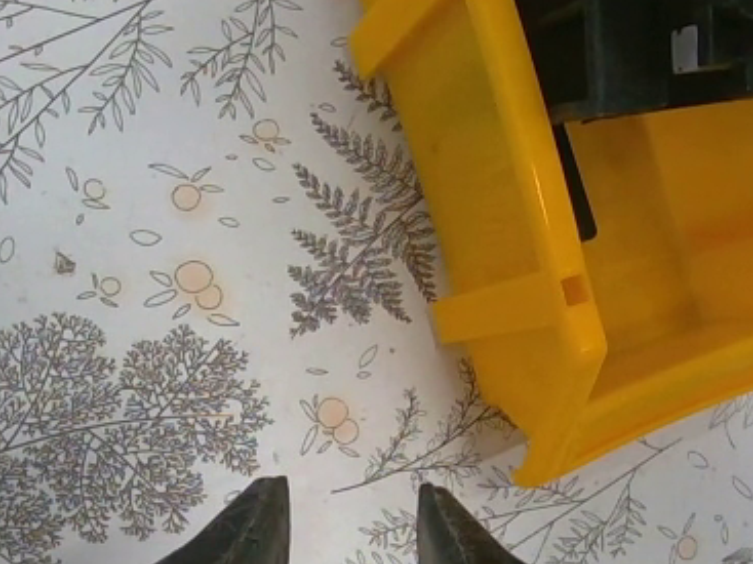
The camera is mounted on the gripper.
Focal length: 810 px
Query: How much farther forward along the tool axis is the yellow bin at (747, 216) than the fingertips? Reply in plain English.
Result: Only counting the approach direction, the yellow bin at (747, 216) is forward of the fingertip plane by 14.0 centimeters.
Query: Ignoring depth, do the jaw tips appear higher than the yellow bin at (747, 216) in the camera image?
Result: No.
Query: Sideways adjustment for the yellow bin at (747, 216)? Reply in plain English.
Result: The lateral move that lines the hand up with the yellow bin at (747, 216) is 13.2 centimeters right.
